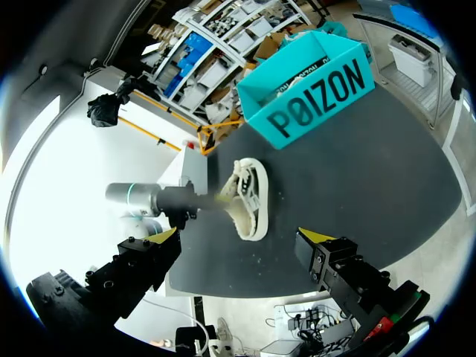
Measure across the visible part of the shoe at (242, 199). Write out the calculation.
True size ~ 13.0 cm
Opposite edges: (220, 199), (267, 199)
Apparent size = 267 - 220 = 47 px
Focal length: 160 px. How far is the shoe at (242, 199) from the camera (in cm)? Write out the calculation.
Distance from the camera = focal length * true size / apparent size = 160 * 13.0 / 47 = 44.3 cm
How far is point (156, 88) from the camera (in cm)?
191.2
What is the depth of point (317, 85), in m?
0.301
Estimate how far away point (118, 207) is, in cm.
34.2
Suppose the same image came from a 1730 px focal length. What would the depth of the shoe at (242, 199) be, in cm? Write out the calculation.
Distance from the camera = focal length * true size / apparent size = 1730 * 13.0 / 47 = 478.5 cm
